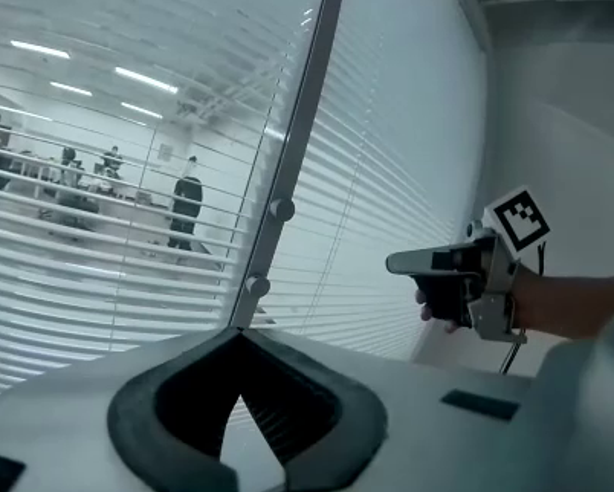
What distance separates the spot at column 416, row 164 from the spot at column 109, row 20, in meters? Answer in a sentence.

The 3D distance between the spot at column 416, row 164 and the spot at column 109, row 20 comes to 0.681 meters.

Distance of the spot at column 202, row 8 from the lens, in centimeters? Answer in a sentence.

The z-distance from the camera to the spot at column 202, row 8 is 16.9 centimeters.

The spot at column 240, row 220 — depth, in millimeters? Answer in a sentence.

The distance between the lens and the spot at column 240, row 220 is 281 millimeters.

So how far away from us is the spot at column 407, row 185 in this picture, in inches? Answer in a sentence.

The spot at column 407, row 185 sits 22.9 inches from the camera.

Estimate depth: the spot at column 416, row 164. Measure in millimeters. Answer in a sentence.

From where the picture was taken, the spot at column 416, row 164 is about 591 millimeters away.

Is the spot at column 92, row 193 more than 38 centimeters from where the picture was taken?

nope

